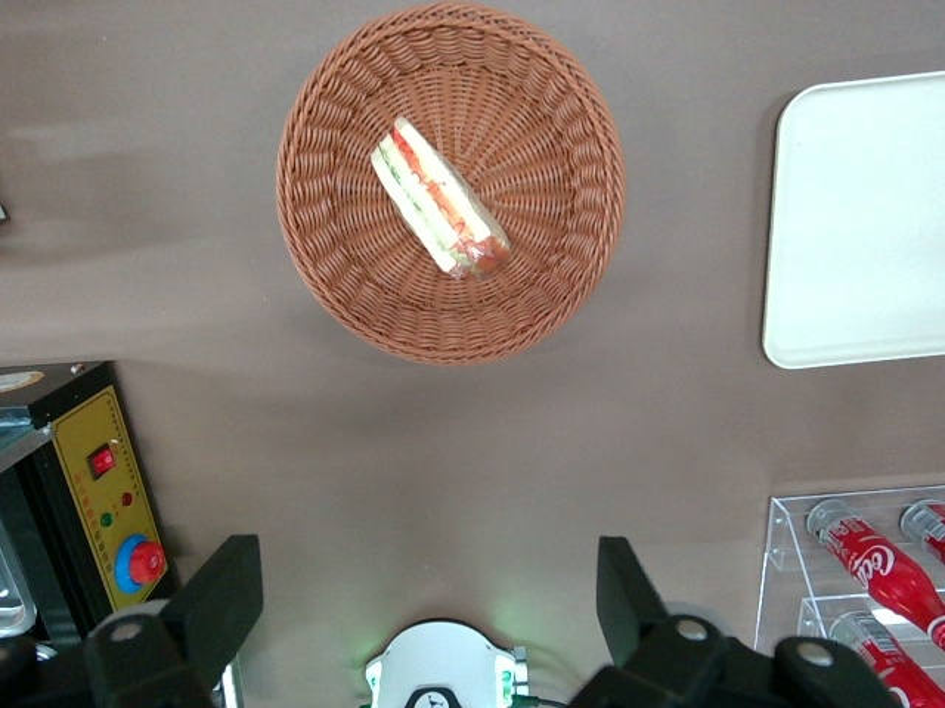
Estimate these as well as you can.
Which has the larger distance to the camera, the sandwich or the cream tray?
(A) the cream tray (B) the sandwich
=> A
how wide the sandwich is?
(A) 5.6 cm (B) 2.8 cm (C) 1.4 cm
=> A
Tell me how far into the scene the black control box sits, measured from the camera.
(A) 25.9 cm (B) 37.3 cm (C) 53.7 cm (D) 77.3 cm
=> C
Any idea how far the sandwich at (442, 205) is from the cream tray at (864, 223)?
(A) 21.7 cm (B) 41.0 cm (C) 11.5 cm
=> B
